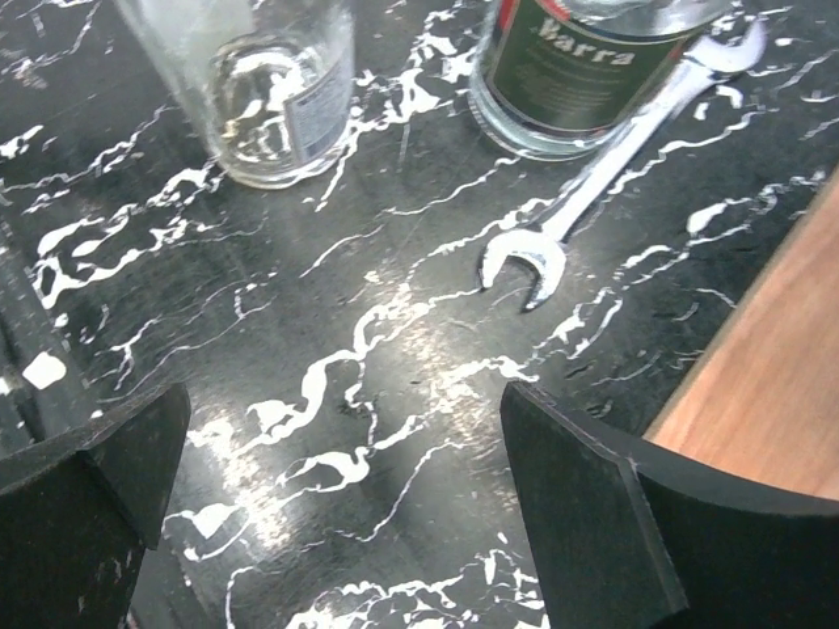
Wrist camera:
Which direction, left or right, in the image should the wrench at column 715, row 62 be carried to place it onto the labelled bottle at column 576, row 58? Left
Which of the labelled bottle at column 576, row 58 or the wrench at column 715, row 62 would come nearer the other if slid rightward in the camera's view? The labelled bottle
